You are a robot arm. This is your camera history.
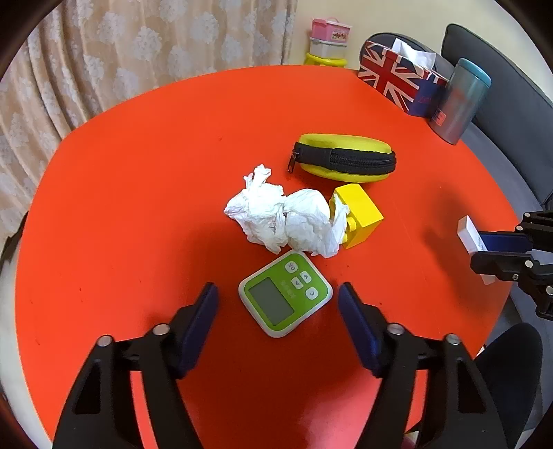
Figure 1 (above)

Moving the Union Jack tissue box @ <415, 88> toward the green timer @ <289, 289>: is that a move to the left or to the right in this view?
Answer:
left
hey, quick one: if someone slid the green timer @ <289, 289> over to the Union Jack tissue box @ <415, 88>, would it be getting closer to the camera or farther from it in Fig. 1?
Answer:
farther
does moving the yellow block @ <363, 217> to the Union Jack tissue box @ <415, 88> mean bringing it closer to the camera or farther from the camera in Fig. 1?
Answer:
farther
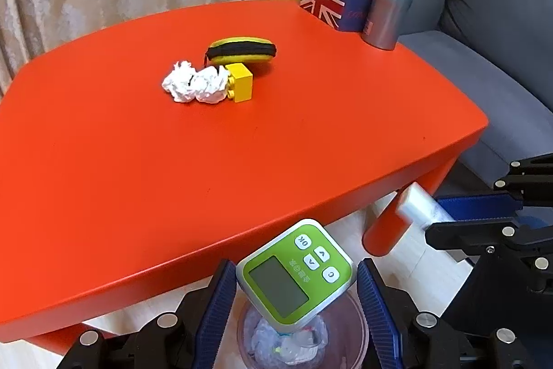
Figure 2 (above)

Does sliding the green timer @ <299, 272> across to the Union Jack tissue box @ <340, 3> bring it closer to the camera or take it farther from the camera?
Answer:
farther
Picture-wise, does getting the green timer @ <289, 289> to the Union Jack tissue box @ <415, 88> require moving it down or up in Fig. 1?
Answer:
up
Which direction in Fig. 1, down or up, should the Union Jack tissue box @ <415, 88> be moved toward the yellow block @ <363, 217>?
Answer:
down
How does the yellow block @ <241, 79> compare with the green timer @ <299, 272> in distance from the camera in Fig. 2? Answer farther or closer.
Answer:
farther
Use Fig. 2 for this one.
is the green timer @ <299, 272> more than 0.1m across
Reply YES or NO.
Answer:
NO
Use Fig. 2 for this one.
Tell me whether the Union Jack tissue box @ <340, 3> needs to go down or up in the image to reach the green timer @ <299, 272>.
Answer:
down
